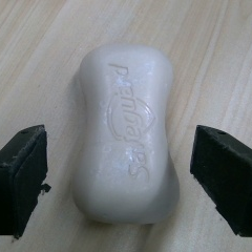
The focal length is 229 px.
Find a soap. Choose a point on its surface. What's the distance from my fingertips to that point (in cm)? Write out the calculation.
Where the fingertips would meet: pixel (119, 141), depth ≈ 11.4 cm
Soap: pixel (127, 130), depth ≈ 10.4 cm
Ahead = object depth - fingertip depth = 10.4 - 11.4 = -1.0 cm
Right of the fingertips ≈ 0.3 cm
Down from the fingertips ≈ -0.5 cm
Total distance = sqrt(ahead^2 + right^2 + down^2) = sqrt((-1.0)^2 + 0.3^2 + (-0.5)^2) = 1.2 cm
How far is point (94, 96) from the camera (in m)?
0.113
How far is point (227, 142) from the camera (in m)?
0.080
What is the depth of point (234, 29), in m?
0.152
